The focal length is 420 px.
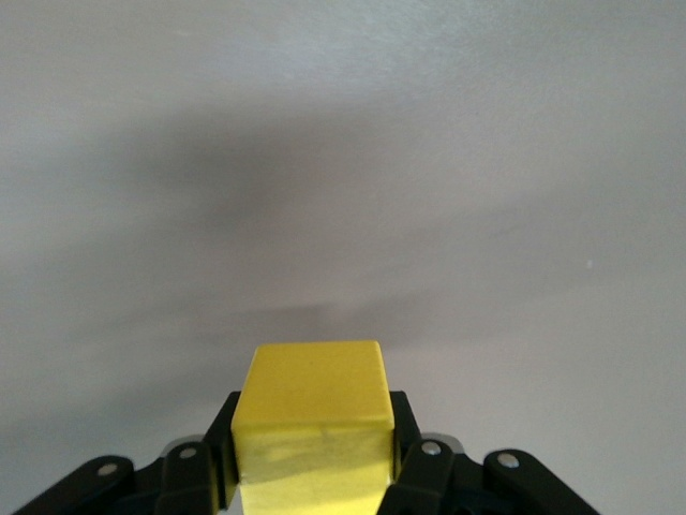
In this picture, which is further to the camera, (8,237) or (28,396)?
(28,396)

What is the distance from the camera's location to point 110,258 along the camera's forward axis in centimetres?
20.0

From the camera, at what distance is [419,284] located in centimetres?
21.5

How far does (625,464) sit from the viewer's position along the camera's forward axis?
27.5cm

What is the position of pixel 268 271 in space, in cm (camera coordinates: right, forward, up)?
(-3.8, 20.7, -0.6)

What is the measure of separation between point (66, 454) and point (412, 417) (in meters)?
0.223

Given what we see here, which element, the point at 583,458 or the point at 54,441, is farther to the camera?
the point at 583,458

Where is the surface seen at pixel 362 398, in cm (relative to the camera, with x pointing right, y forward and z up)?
(0.6, 13.4, -4.5)

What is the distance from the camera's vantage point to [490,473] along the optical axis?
0.102 meters

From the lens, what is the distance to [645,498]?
0.289m

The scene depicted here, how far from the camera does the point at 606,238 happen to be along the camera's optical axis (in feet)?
0.698

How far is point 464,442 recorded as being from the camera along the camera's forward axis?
0.259m

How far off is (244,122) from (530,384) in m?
0.214

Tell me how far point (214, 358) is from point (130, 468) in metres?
0.118

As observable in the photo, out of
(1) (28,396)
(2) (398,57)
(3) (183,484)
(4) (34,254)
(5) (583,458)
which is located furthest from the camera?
(5) (583,458)

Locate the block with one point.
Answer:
(313,424)

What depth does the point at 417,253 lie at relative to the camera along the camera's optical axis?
209 mm

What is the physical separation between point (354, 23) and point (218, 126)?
0.236 ft
